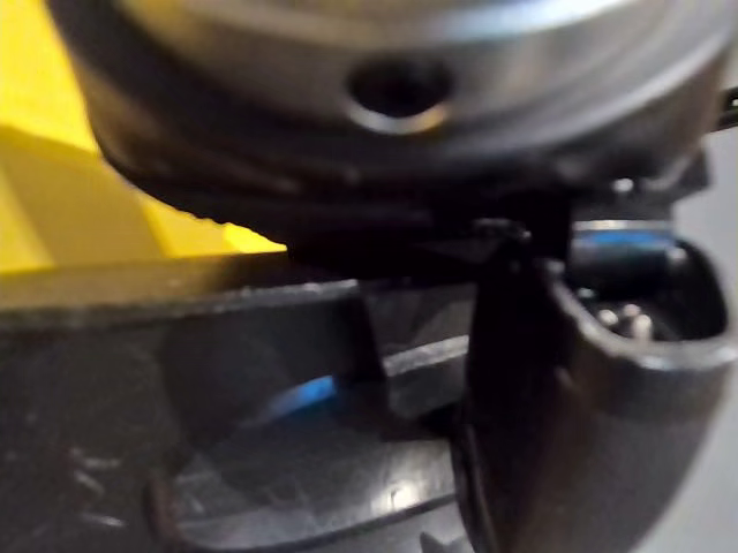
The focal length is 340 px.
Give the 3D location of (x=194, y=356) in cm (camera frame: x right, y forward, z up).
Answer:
(-3.6, 6.5, -1.1)

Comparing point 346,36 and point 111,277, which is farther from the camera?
point 111,277

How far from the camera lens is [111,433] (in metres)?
0.065

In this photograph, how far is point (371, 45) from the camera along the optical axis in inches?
1.61

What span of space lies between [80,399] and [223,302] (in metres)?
0.031

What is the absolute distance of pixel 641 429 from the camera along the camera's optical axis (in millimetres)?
45

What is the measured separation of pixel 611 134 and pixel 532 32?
0.016 meters

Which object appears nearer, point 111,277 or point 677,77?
point 677,77

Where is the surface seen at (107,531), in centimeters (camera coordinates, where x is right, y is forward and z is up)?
(-5.8, 7.2, -4.9)

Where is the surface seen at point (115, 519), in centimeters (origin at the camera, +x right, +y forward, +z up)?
(-5.5, 7.1, -4.5)

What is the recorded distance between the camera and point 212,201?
60 mm

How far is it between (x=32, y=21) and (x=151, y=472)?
0.186 meters

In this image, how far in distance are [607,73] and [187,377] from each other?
0.081 meters

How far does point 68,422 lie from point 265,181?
0.057 metres

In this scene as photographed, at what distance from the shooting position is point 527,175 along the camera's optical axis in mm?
48

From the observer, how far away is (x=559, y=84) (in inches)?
1.70

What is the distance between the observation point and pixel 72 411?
0.062 meters

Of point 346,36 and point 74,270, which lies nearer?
point 346,36

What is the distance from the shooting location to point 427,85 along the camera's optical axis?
0.144ft

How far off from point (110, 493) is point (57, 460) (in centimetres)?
1.2

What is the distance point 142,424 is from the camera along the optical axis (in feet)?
0.216
